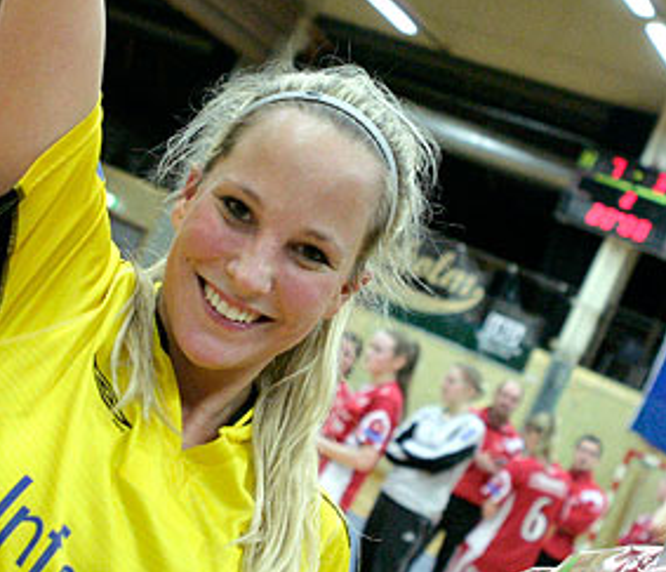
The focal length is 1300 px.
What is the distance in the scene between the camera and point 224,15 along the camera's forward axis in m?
16.3

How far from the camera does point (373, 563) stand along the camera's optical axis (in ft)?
23.3

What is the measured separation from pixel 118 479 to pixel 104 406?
0.07 meters

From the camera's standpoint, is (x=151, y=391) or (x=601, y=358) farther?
(x=601, y=358)

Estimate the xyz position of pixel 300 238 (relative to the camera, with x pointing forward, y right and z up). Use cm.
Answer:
(136, -4, 5)

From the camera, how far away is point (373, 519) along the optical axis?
23.7 ft

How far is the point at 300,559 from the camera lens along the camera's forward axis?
56.1 inches

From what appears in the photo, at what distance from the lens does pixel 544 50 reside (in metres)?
16.5

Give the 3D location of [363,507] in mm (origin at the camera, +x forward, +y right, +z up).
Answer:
(12268, 268, -2038)

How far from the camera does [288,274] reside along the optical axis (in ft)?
4.40

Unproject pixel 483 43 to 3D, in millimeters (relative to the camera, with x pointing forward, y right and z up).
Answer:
(16834, 1940, 3144)

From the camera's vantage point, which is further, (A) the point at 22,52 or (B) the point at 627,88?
(B) the point at 627,88

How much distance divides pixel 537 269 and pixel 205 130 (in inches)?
689

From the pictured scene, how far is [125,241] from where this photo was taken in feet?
46.4

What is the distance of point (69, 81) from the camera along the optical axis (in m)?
1.25

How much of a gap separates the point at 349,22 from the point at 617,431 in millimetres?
6776

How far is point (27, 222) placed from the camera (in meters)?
1.27

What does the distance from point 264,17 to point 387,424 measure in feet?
36.3

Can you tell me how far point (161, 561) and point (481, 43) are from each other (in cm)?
1609

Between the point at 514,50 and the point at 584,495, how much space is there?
10200mm
